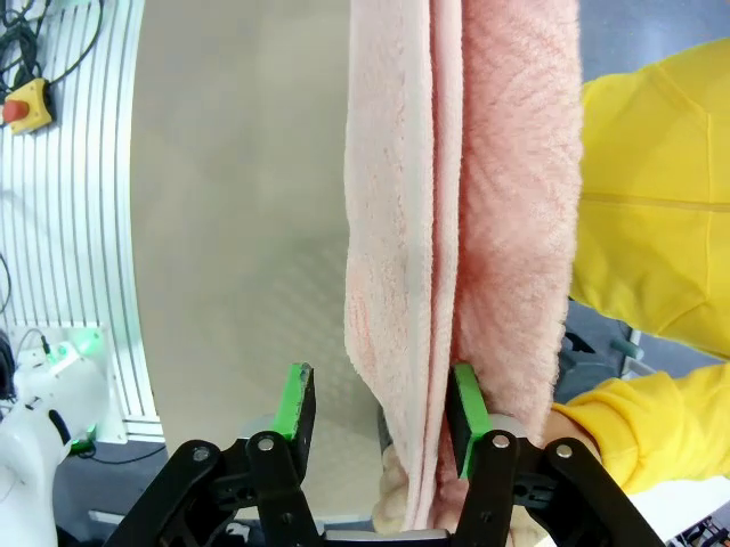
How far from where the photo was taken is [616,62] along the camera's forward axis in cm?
139.9

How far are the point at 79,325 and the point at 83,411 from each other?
0.519ft

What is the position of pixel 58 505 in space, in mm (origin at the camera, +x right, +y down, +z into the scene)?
(-1677, 1219, 1551)

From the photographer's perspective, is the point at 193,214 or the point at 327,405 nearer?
the point at 193,214

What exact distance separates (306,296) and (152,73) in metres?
0.362

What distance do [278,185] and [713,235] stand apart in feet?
1.645

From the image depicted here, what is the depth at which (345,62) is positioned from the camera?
0.473 m

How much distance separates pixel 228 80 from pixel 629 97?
51.0 cm

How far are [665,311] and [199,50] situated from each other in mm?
666

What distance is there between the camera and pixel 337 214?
1.695 feet

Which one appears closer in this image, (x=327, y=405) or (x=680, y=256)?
(x=680, y=256)

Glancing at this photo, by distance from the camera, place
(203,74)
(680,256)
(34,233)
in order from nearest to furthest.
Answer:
(680,256)
(203,74)
(34,233)

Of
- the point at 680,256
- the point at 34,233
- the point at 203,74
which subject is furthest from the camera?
the point at 34,233

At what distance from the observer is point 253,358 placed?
0.541 metres

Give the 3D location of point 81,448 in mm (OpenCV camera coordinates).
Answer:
(-573, 335, 641)

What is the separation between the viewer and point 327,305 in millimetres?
540

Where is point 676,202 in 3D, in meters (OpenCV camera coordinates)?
(0.335, -0.086, 0.352)

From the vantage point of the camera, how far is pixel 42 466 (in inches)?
16.01

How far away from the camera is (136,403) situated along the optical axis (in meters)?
0.672

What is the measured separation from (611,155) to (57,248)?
877 mm

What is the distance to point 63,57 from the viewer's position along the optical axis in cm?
51.0

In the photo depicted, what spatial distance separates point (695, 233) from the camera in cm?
33.5

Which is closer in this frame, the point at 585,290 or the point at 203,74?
the point at 203,74
